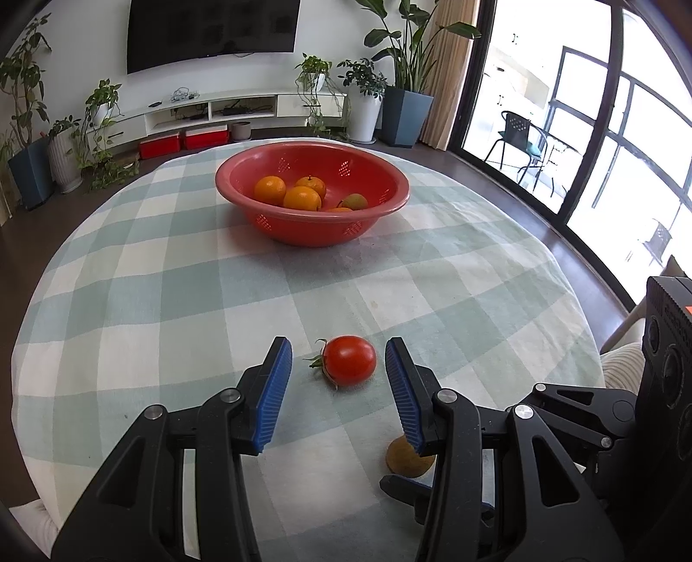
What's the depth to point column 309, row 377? approximately 15.9 cm
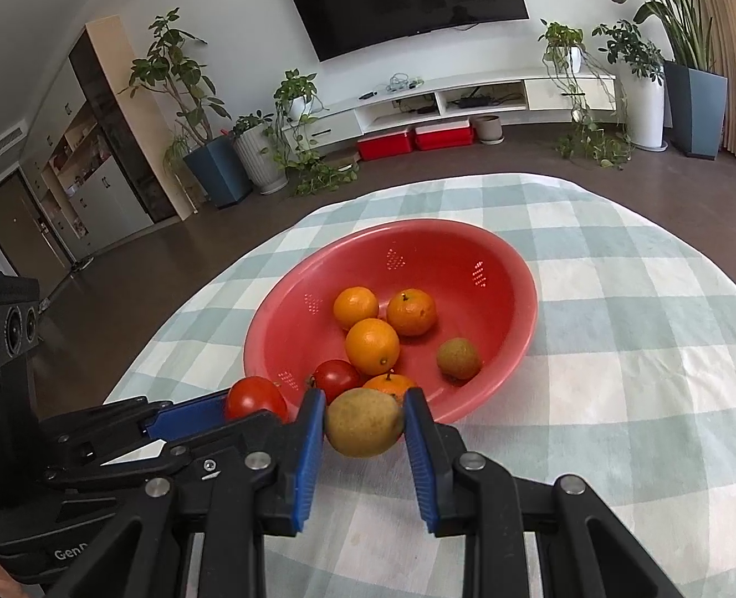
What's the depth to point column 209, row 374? approximately 29.4 cm
